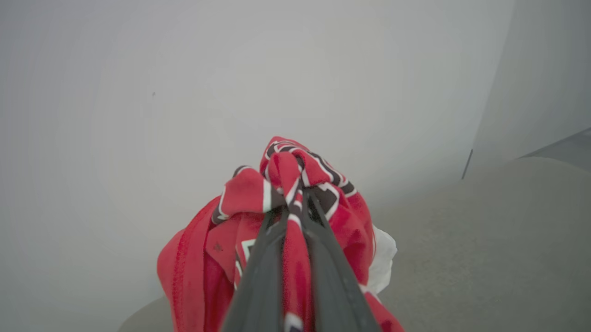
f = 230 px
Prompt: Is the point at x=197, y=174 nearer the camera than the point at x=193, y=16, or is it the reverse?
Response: the point at x=193, y=16

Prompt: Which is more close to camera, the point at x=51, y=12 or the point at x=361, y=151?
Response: the point at x=51, y=12

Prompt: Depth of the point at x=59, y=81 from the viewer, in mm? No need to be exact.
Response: approximately 308 millimeters

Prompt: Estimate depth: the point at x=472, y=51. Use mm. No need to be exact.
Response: approximately 462 millimeters

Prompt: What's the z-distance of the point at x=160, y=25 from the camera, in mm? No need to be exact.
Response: approximately 309 millimeters

